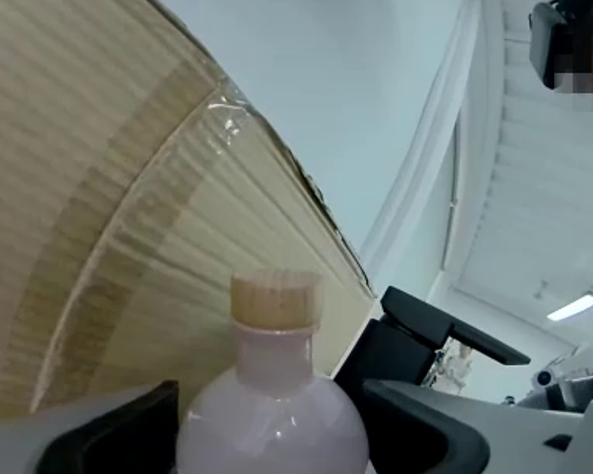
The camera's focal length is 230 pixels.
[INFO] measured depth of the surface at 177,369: 11.1 cm
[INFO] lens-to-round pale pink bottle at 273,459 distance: 6.0 cm
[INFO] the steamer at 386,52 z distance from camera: not in frame
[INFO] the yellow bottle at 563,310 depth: can't see any yellow bottle
